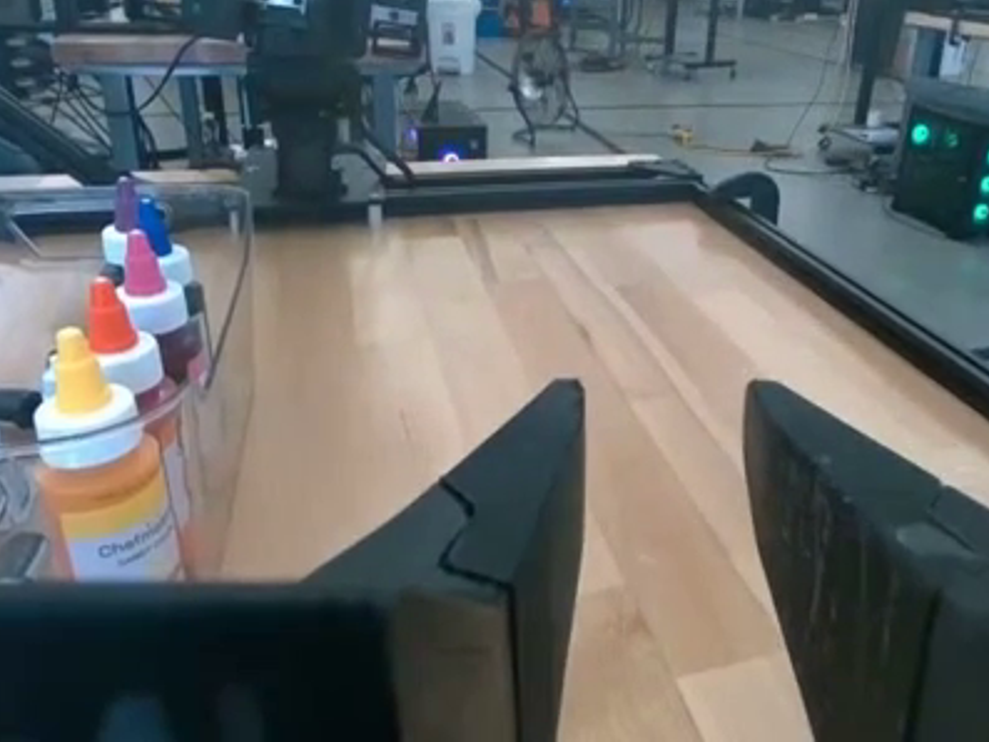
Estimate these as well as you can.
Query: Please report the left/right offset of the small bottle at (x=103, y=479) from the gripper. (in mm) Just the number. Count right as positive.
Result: -160
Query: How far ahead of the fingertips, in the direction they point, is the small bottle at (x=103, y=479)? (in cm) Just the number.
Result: 11.1
